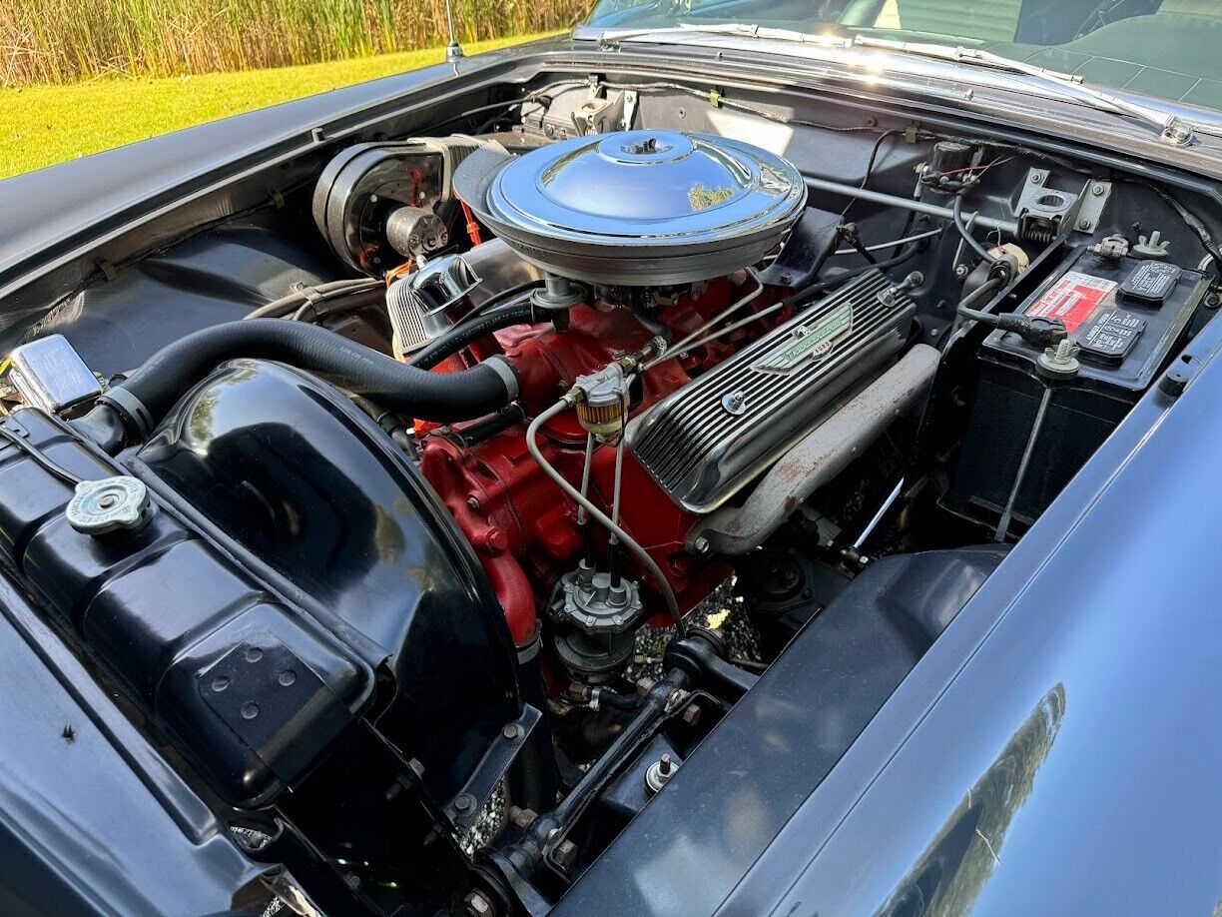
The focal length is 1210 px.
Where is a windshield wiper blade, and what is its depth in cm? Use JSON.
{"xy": [1046, 75], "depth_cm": 160.0}
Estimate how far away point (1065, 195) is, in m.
1.490
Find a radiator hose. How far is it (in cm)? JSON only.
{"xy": [310, 359], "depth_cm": 126.2}
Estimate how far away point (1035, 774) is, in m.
0.852
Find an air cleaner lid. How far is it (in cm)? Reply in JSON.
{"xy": [638, 205], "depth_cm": 126.2}
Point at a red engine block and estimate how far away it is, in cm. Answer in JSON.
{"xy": [533, 500], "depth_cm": 137.2}
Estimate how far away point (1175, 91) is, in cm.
153.5
